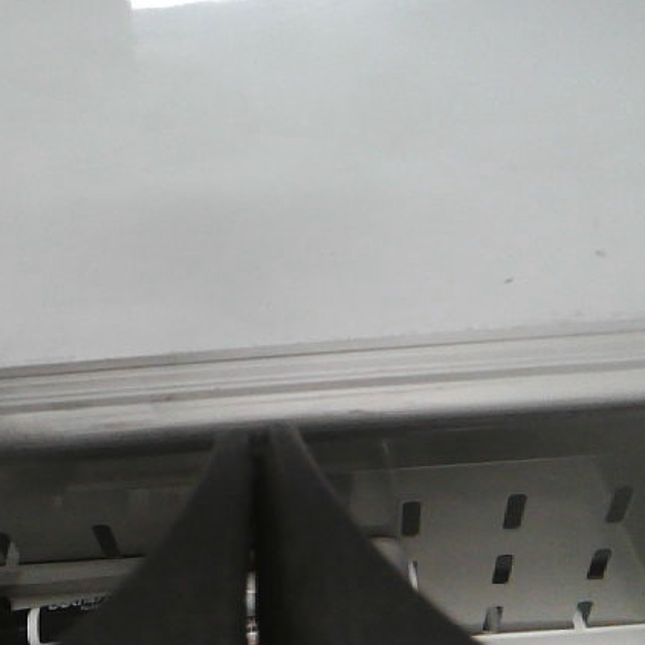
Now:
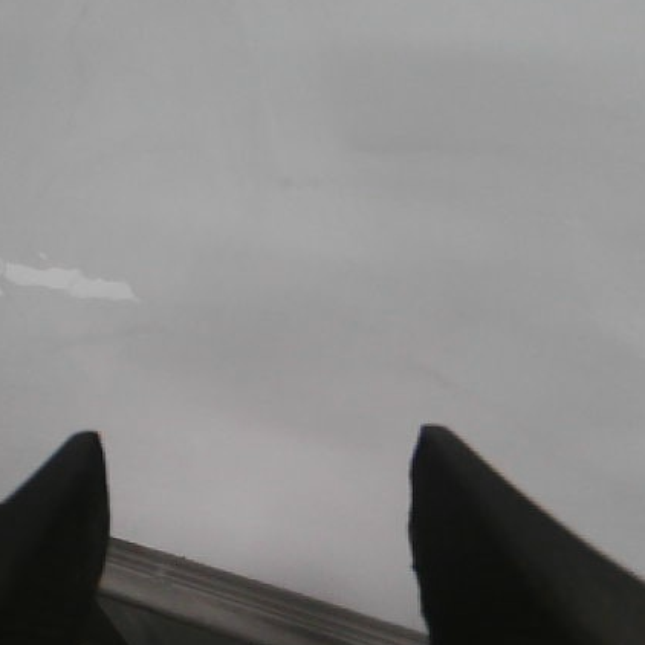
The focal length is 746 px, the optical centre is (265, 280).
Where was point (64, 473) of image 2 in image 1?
on the gripper
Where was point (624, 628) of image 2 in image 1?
on the gripper
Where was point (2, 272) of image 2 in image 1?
out of view
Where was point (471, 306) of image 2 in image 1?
out of view
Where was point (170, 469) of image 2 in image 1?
out of view
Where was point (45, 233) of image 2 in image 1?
out of view
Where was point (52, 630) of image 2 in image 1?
on the gripper
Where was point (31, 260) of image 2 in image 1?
out of view
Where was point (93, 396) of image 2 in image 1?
out of view
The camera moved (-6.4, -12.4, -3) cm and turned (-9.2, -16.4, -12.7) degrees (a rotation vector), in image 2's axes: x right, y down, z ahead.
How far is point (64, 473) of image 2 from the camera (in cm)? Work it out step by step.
In image 1: it moves with the camera, so can't triangulate
Estimated depth ~ 9.6 cm
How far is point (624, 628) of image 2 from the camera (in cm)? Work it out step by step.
In image 1: it moves with the camera, so can't triangulate
Estimated depth ~ 6.5 cm
